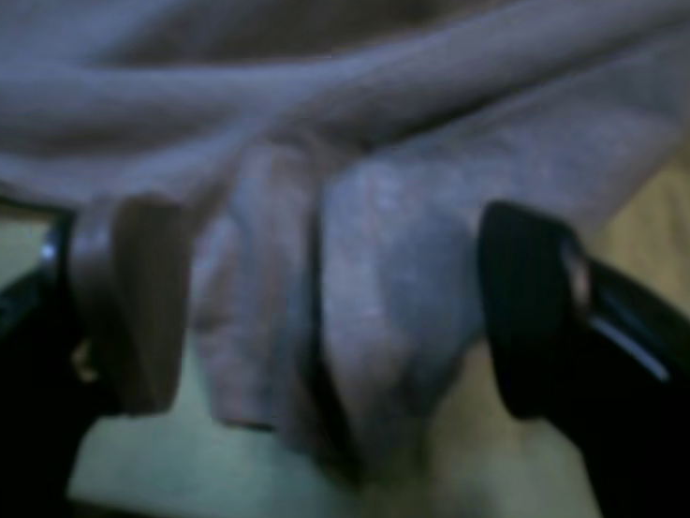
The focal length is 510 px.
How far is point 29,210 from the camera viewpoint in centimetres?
15.9

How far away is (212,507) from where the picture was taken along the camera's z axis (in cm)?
15.8

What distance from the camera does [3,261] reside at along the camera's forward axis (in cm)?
17.2

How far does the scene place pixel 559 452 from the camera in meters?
0.137

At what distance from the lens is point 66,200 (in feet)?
0.501

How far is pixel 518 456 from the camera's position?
139 mm

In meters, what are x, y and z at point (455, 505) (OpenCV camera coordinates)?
(0.031, 0.069, 0.141)

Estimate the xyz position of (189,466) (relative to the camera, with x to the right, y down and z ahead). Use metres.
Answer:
(-0.050, 0.067, 0.162)

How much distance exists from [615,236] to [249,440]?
0.119 m

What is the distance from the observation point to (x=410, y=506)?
144 mm

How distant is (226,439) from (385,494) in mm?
52

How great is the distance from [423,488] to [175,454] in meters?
0.080

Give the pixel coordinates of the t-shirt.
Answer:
(370, 315)

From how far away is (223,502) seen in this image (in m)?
0.157

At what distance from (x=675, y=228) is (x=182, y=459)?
15.9 centimetres
